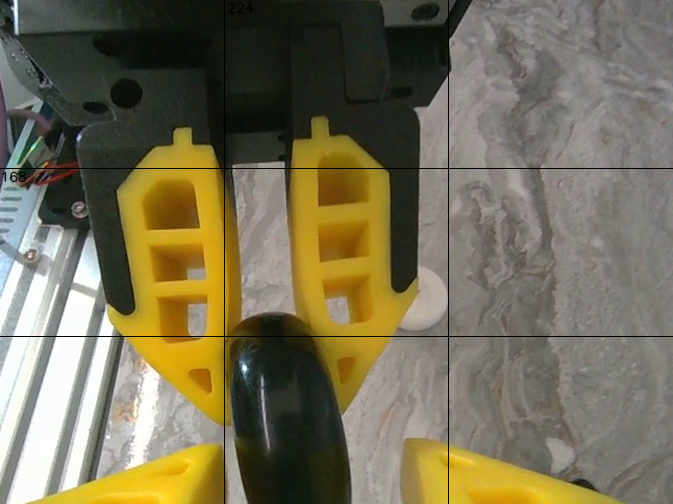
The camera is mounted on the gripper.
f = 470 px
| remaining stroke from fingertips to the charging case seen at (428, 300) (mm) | 224 |
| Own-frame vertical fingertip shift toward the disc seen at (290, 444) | up |
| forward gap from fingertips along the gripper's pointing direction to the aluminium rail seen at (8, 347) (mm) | 207 |
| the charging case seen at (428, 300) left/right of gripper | right |
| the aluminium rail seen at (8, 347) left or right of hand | left |
